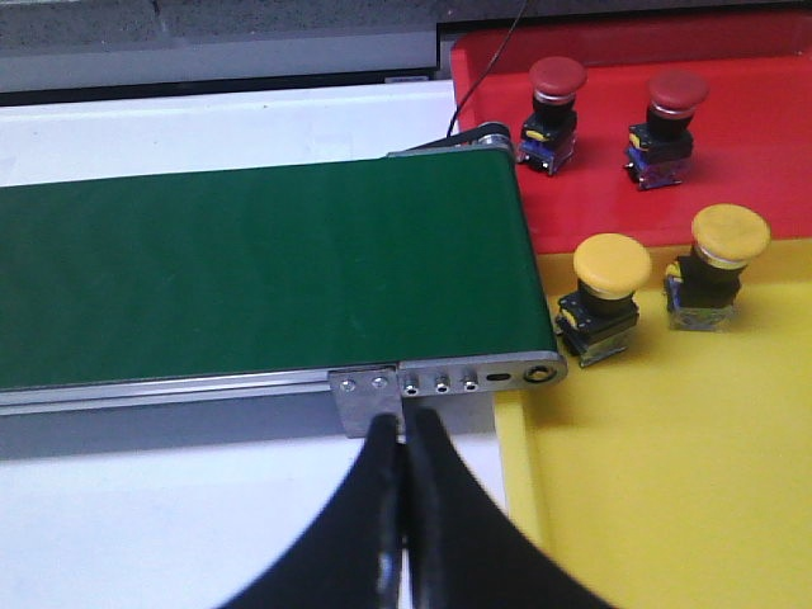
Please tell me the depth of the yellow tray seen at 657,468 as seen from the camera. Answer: 325 millimetres.
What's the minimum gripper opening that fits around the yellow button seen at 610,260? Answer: 36 millimetres.
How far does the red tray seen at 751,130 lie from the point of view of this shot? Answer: 484 millimetres.
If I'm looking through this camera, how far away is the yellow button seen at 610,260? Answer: 314 millimetres.
